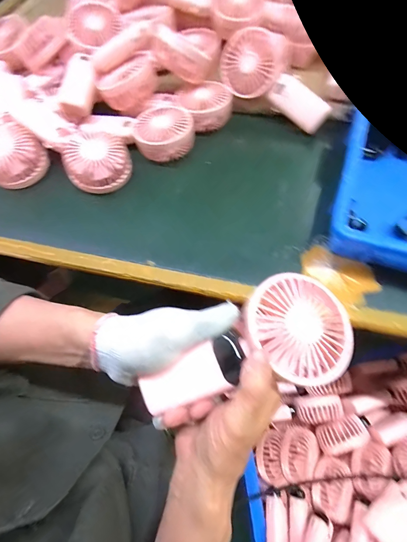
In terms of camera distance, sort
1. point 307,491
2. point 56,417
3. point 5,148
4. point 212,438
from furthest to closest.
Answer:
point 307,491, point 5,148, point 56,417, point 212,438

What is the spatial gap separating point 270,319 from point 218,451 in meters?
0.101

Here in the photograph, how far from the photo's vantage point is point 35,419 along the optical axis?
28.5 cm

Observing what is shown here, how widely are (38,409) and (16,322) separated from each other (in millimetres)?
124

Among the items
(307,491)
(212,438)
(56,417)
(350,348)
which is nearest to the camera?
(212,438)

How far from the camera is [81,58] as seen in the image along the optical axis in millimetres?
422

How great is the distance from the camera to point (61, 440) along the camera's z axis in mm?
272

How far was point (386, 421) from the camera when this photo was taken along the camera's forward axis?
0.517m

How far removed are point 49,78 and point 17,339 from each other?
1.599 ft

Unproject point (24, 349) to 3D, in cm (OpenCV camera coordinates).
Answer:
(-16.3, 7.1, 24.7)

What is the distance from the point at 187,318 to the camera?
217 mm

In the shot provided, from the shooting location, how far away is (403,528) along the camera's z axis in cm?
44.1

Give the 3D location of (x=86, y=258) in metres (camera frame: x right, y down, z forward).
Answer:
(-0.149, -0.015, 0.346)

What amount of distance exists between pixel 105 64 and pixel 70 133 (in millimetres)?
123

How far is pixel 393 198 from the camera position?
1.177 feet

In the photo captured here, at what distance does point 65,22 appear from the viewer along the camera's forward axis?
0.442 m

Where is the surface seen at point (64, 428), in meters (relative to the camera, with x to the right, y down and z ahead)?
(-0.148, 0.168, 0.289)

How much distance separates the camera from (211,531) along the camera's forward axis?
198 millimetres

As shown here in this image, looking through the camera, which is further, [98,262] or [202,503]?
[98,262]

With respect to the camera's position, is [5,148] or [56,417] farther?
[5,148]

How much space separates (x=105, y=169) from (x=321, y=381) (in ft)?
1.203

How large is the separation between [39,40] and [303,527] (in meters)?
0.899

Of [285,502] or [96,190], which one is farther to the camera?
[285,502]
